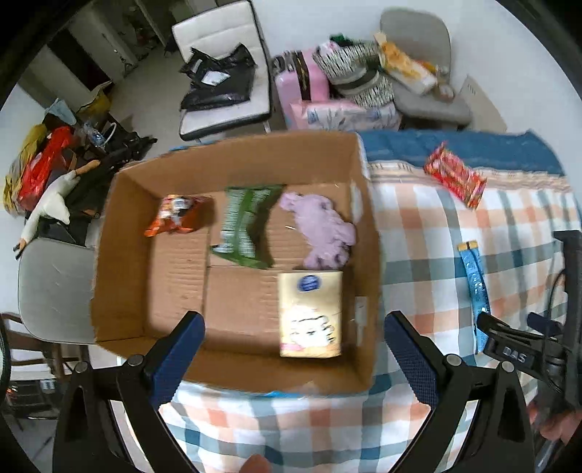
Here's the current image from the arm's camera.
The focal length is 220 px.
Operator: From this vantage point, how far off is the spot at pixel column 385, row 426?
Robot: Roughly 8.3 inches.
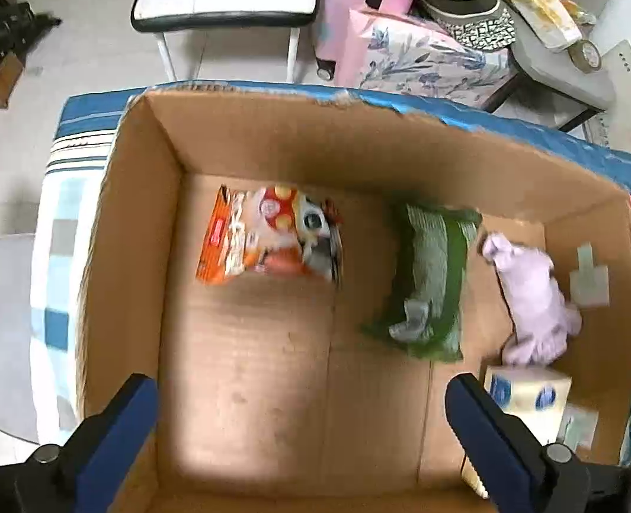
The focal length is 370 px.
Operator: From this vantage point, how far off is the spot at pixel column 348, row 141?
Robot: Roughly 7.8 inches.
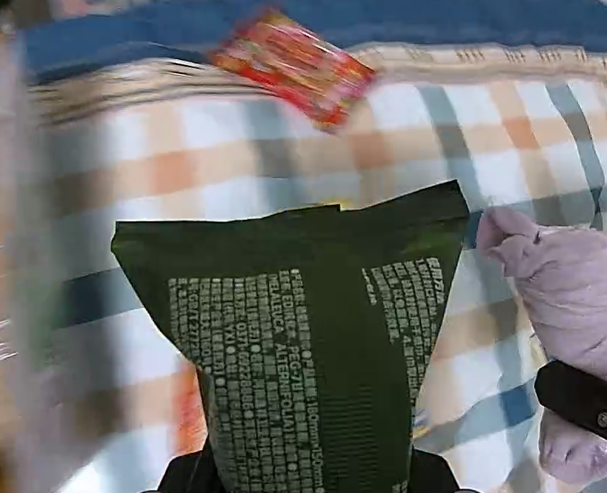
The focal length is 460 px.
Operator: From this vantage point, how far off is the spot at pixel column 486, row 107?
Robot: Roughly 14.0 inches.
